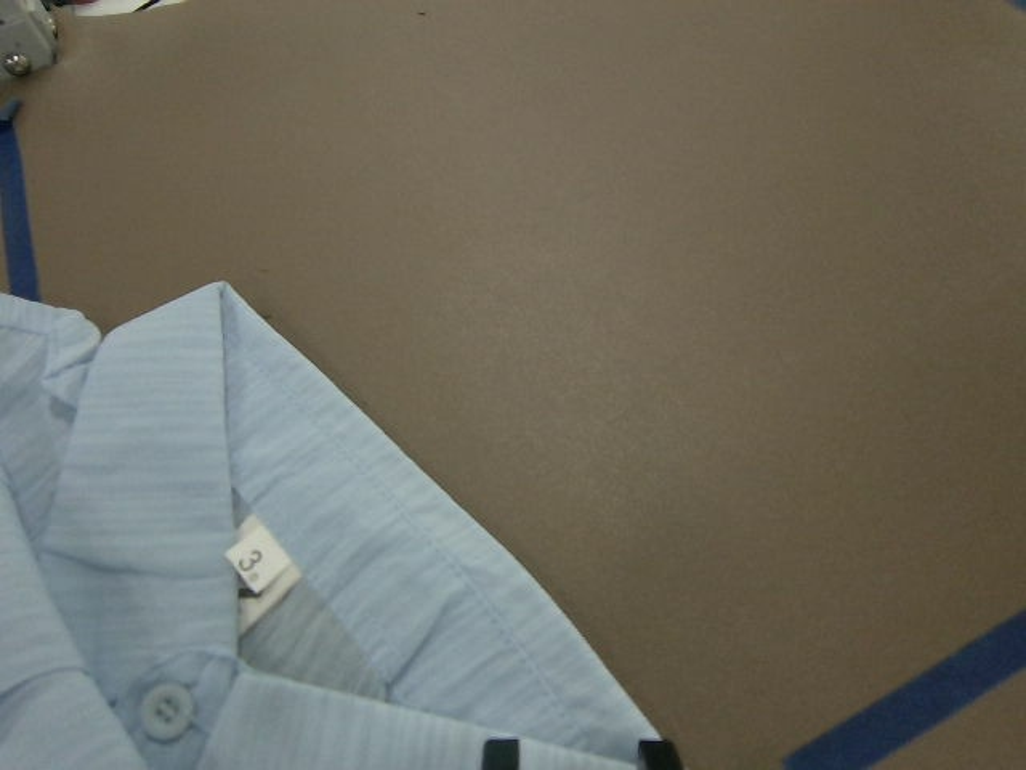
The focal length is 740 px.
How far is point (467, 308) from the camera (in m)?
0.24
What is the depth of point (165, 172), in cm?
29.0
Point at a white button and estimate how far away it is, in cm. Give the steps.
Location: (165, 706)
Endpoints: (141, 712), (193, 712)
Size in the image = 193 - 141 = 52 px
Actual size ≈ 1.3 cm
Distance from the camera = focal length · actual size / size in the image = 740 · 1.3 / 52 = 18.5 cm
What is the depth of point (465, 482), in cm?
20.5
